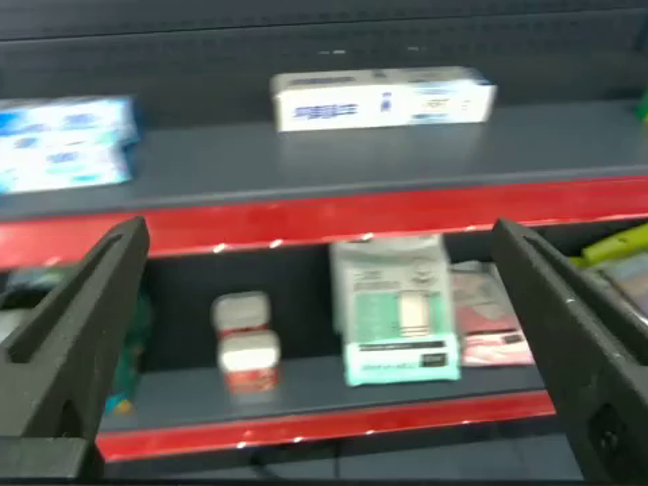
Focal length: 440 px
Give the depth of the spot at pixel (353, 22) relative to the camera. 0.588 meters
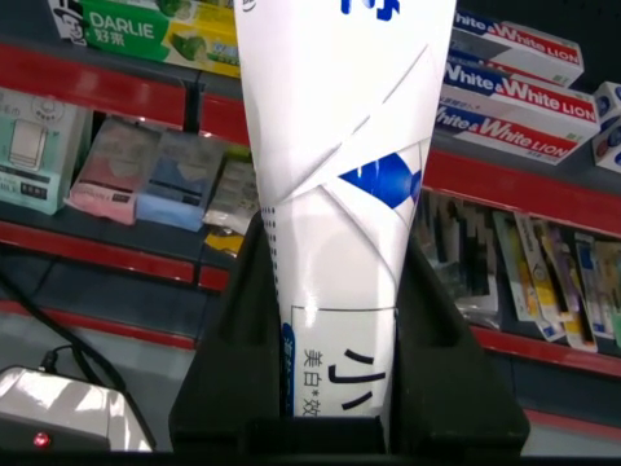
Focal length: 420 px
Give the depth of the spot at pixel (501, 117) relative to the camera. 0.381 meters
